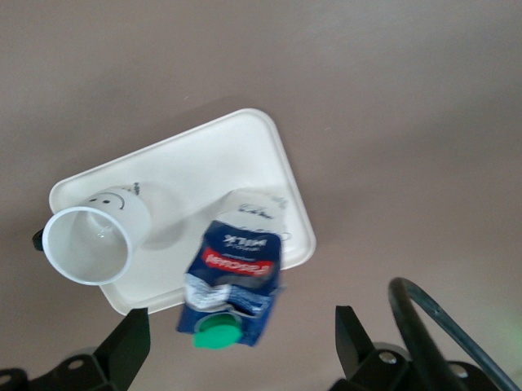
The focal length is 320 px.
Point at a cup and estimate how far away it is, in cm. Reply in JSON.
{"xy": [91, 239], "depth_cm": 40.1}
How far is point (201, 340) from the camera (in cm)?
23.8
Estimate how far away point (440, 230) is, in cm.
43.4
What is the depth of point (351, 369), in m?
0.121
